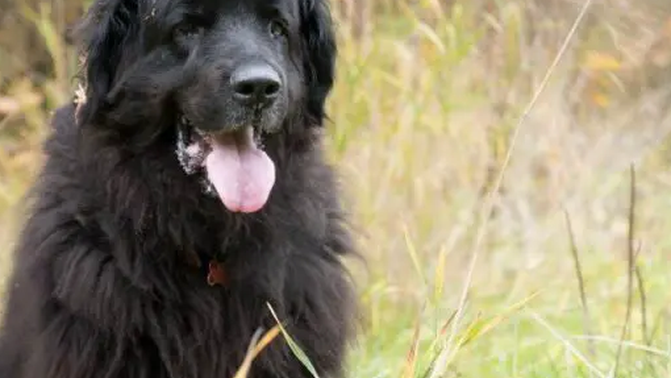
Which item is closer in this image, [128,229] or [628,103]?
[128,229]

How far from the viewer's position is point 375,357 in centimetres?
464

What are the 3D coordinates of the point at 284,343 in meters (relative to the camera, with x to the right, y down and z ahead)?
(-0.13, 0.39, 3.03)

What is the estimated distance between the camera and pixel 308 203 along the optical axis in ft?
10.5

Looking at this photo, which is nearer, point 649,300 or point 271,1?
point 271,1

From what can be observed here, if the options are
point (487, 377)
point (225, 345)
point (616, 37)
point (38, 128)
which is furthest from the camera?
point (38, 128)

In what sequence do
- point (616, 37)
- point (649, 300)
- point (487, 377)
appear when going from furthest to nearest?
point (616, 37)
point (649, 300)
point (487, 377)

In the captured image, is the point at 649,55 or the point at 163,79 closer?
the point at 163,79

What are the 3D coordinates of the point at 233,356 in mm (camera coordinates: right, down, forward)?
(-252, 413, 2973)

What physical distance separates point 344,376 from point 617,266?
9.59 ft

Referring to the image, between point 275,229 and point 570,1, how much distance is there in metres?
3.96

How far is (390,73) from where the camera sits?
6.14 meters

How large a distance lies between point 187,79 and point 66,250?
0.53 metres

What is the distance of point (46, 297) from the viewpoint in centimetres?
300

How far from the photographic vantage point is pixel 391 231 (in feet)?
17.4

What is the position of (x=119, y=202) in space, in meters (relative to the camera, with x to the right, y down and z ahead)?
(-0.55, 0.03, 3.06)

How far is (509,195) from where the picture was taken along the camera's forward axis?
20.4 ft

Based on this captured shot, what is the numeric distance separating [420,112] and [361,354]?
135cm

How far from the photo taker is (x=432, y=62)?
557 cm

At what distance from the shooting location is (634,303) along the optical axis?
5013 mm

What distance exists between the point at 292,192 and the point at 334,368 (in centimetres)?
48

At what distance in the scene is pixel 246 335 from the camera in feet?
9.84

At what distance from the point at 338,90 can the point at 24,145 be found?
334cm
